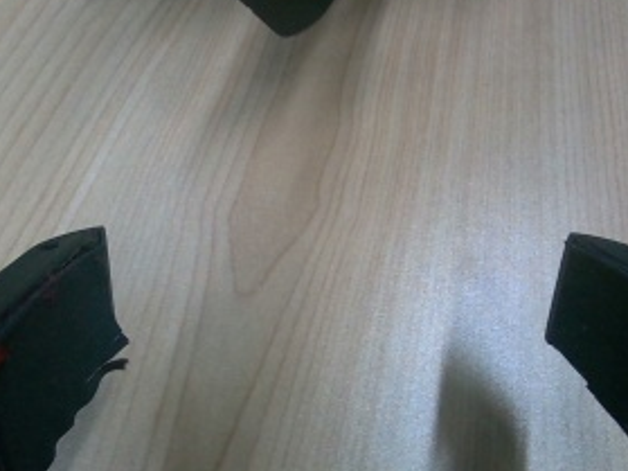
1. which one closer to camera, pixel (73, 100) or pixel (84, 314)?
[a] pixel (73, 100)
[b] pixel (84, 314)
[b] pixel (84, 314)
2. Is it the case that pixel (336, 100) lies farther from the camera than pixel (428, 273)?
[a] Yes
[b] No
[a] Yes
3. What distance separates pixel (309, 21) from the camera?
[a] 22.1 centimeters
[b] 12.1 centimeters
[b] 12.1 centimeters
4. Need depth of pixel (259, 48) from the camera.
[a] 7.5 centimeters
[b] 16.5 centimeters
[b] 16.5 centimeters
